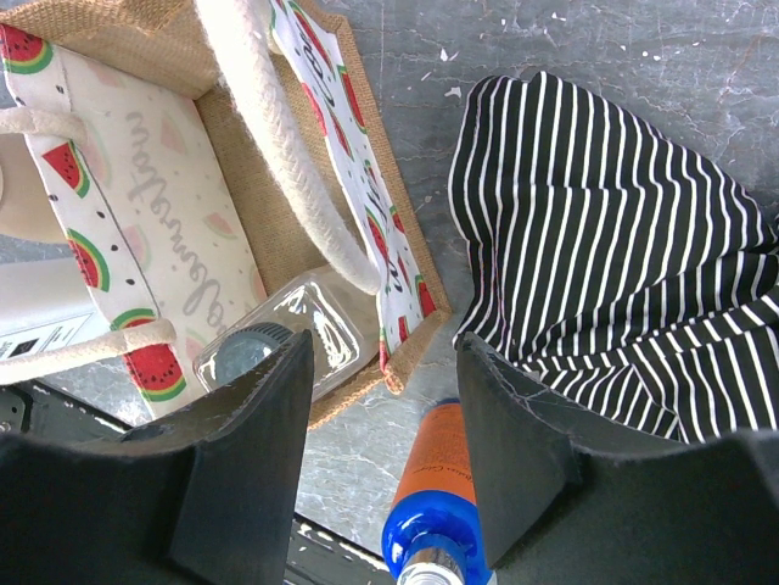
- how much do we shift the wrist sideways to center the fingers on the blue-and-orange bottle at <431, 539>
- About 0.8 inches to the right.
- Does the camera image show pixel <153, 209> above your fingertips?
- Yes.
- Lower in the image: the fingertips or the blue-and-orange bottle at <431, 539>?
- The blue-and-orange bottle at <431, 539> is lower in the image.
